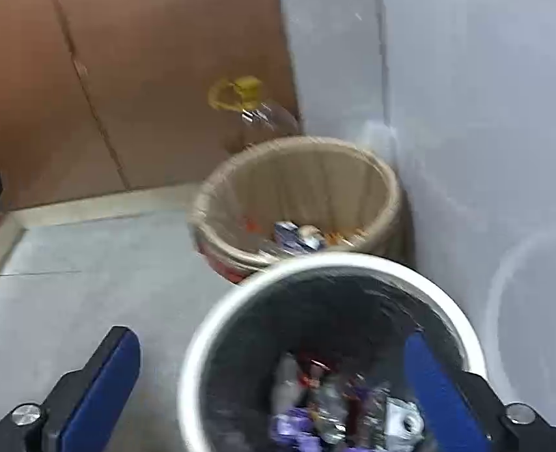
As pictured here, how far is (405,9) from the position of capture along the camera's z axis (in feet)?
1.282

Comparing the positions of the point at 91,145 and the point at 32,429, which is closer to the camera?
the point at 32,429

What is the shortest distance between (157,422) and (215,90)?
609mm

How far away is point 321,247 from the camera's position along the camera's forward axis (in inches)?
24.81

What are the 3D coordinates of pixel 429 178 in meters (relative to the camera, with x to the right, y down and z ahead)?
(0.173, -0.054, 0.434)

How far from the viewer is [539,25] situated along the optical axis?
15.0 centimetres

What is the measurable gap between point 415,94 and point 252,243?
270 mm

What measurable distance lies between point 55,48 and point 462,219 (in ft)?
2.791

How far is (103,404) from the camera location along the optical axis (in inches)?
3.31

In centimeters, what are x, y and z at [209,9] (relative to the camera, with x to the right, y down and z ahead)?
(-12.9, -41.4, 67.9)

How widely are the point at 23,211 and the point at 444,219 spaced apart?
1155 millimetres

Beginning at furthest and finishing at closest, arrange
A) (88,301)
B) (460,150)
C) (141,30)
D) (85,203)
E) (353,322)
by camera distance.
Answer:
(85,203) → (88,301) → (141,30) → (353,322) → (460,150)

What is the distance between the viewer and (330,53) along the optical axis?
1.867ft

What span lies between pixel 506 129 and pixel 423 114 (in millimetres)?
210

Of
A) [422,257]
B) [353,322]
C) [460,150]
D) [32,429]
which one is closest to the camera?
[32,429]

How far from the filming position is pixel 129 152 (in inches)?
35.70

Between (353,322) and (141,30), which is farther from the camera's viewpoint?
(141,30)

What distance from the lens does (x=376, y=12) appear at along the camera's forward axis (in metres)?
0.515

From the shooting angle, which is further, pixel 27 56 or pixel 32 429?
pixel 27 56

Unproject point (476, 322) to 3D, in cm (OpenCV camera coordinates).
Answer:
(17.9, 8.7, 32.3)

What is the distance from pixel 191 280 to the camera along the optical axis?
84.8cm

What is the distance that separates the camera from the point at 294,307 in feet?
1.305

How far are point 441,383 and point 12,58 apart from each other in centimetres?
100.9
